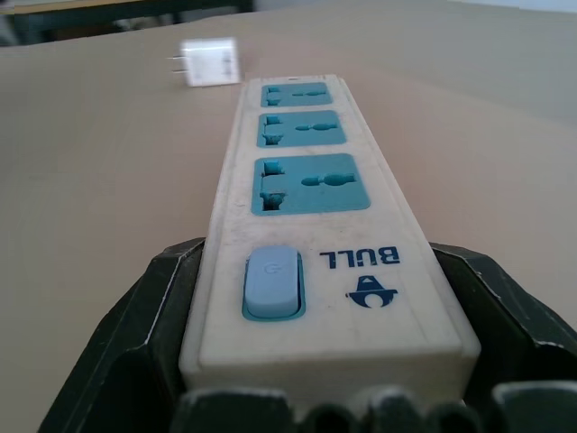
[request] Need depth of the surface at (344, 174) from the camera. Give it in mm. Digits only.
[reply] 110
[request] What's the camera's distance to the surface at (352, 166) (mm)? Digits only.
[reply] 114
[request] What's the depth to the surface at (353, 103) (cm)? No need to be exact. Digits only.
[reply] 16
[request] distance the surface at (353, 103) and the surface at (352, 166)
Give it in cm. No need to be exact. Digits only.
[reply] 6
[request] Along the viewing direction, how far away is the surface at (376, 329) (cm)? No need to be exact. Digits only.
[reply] 7
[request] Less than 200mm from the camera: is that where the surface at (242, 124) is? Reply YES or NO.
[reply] YES
